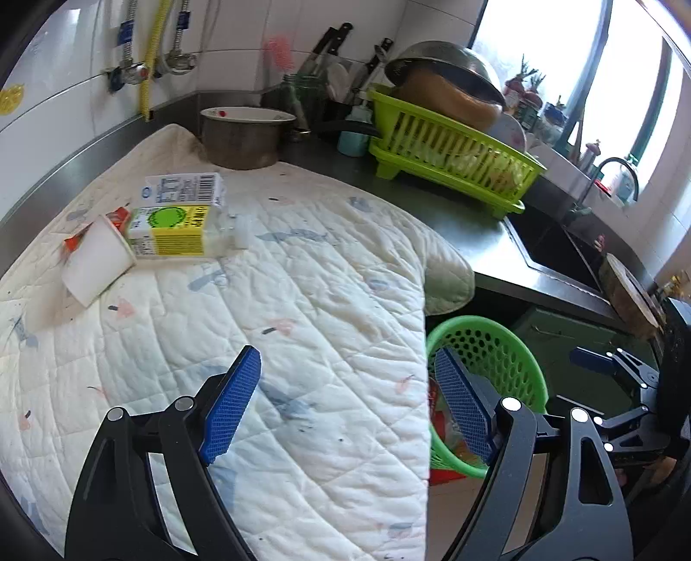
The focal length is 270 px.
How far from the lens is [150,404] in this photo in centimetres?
15.8

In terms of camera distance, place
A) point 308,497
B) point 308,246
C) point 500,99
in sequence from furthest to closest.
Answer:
point 500,99, point 308,246, point 308,497

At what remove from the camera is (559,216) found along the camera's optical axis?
30.71 inches

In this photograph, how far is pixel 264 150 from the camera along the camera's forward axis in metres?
0.410

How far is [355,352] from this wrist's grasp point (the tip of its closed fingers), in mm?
120

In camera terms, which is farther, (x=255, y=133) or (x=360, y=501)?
(x=255, y=133)

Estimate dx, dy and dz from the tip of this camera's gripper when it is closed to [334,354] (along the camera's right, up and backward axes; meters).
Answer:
(-0.013, -0.035, -0.108)

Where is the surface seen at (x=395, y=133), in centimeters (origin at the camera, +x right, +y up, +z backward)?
(9.2, 28.1, -45.6)

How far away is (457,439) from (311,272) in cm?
47.8

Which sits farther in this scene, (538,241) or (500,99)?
(538,241)

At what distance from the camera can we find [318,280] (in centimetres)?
29.1

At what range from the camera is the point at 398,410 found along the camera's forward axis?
0.703 feet

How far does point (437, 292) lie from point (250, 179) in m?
0.372

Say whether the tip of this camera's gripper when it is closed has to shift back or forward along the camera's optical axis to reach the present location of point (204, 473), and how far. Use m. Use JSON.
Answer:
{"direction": "back", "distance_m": 0.085}

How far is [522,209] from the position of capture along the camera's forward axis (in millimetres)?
511

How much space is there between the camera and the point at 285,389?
0.205 m

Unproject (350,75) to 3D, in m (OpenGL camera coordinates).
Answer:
(0.006, 0.575, -0.592)

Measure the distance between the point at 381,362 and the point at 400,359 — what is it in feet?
0.071

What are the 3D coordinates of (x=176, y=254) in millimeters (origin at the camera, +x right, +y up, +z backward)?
(-194, 28, -255)

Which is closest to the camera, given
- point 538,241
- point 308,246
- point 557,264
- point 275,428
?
point 275,428

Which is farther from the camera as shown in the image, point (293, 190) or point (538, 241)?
point (538, 241)

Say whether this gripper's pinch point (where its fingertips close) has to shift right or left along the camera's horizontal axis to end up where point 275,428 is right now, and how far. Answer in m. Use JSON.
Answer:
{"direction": "left", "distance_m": 0.057}

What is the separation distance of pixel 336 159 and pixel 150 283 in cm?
45.7

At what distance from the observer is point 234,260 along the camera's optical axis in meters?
0.282

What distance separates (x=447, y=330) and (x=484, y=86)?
46.0 cm

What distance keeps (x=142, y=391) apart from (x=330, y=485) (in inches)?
6.85

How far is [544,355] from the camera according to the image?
597 millimetres
